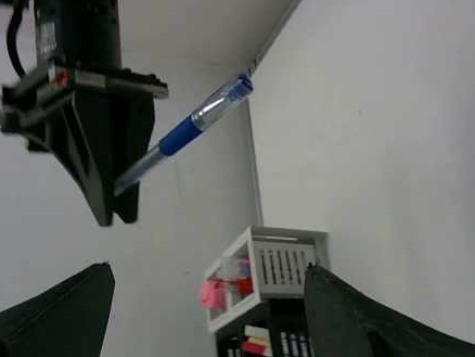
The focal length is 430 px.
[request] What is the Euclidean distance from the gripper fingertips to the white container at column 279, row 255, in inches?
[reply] 17.6
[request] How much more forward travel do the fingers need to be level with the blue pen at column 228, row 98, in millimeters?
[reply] 75
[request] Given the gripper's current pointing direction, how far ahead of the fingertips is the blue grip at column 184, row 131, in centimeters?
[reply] 8.1
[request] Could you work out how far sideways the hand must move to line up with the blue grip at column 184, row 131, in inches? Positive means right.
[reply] -0.4
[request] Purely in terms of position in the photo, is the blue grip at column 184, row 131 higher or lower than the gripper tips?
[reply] higher
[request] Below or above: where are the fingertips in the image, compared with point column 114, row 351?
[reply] above
